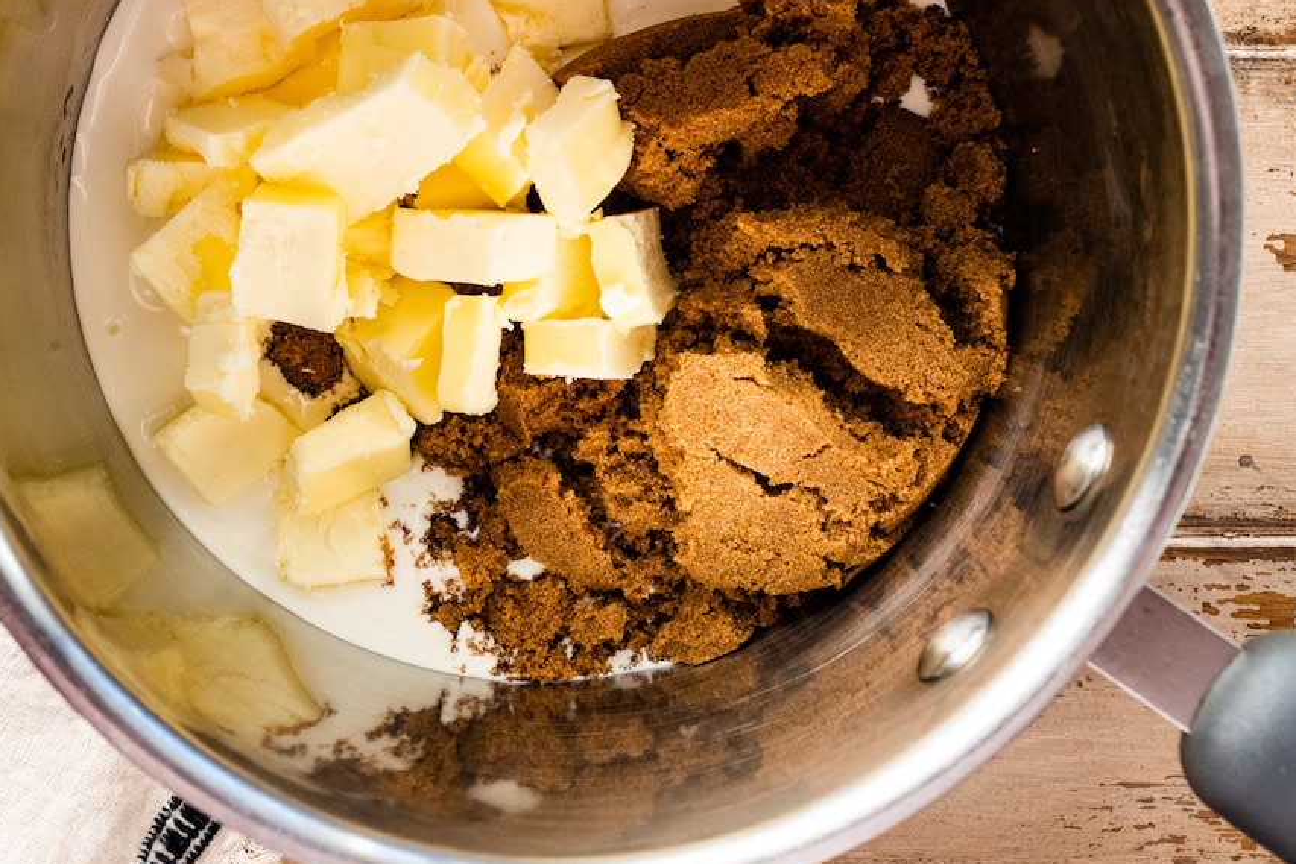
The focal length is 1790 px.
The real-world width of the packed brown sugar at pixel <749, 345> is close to 92 millimeters.
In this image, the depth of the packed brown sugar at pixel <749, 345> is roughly 294 millimeters.
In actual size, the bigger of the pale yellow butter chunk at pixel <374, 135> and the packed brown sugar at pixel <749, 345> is the packed brown sugar.
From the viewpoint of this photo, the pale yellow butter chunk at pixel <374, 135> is 286 millimeters away.
